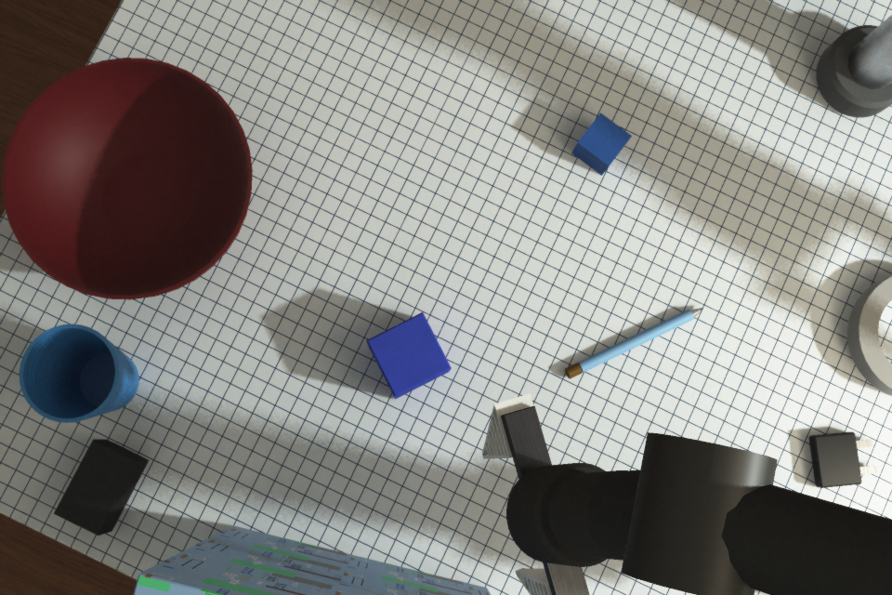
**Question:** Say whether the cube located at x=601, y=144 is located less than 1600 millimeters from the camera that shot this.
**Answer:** yes

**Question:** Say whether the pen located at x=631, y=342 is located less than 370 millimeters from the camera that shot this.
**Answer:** no

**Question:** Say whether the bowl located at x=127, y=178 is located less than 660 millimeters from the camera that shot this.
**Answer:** no

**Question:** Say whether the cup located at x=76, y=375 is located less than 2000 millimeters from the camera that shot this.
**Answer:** yes

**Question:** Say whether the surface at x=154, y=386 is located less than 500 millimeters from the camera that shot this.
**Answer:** no

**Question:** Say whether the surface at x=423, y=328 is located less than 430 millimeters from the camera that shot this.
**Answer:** no

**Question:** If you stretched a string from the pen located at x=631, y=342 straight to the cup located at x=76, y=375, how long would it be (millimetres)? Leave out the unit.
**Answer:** 462

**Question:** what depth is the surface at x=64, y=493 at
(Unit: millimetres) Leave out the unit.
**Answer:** 836

